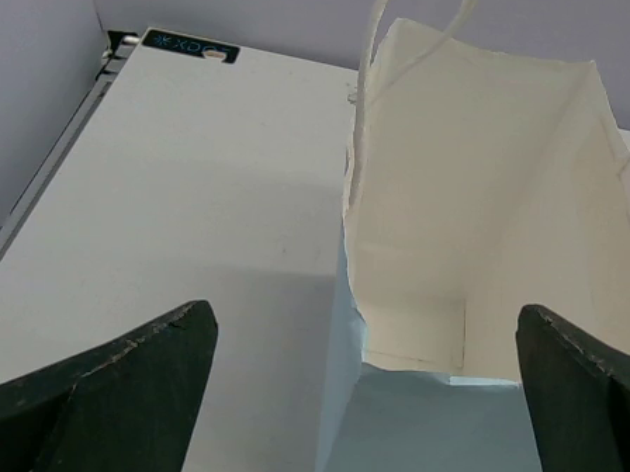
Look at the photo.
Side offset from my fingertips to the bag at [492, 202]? Right by 82 mm.
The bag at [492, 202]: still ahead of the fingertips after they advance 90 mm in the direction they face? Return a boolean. True
